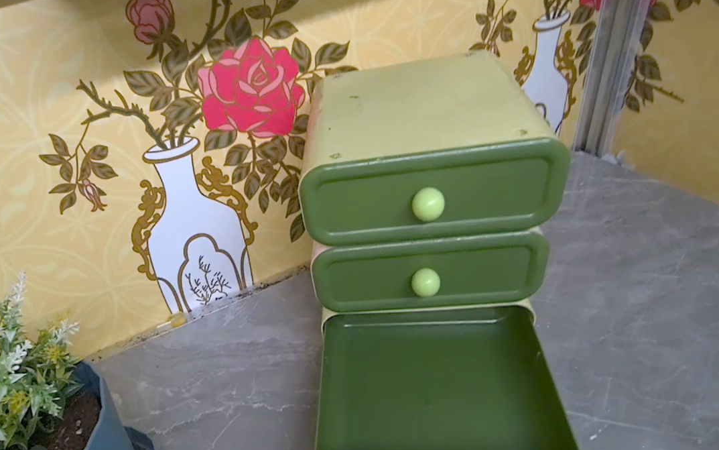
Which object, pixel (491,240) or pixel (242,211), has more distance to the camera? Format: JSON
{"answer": "pixel (242,211)"}
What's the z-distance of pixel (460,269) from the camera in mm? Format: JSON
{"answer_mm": 387}
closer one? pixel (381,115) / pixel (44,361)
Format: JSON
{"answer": "pixel (44,361)"}
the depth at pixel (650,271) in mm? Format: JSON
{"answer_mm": 572}
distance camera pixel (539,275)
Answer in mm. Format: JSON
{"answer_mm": 384}
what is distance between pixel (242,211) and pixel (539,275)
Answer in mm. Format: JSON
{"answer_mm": 353}
